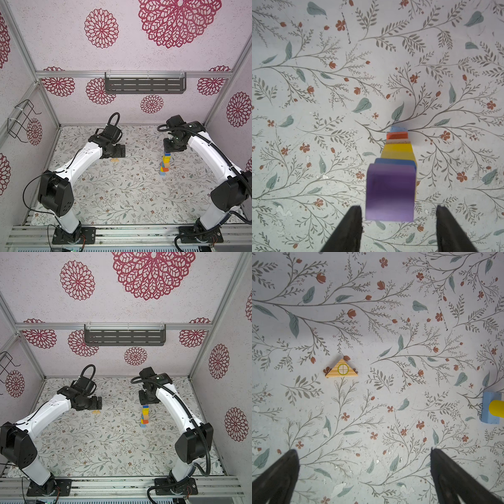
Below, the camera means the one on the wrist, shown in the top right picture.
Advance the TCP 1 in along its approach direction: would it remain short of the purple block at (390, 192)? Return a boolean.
false
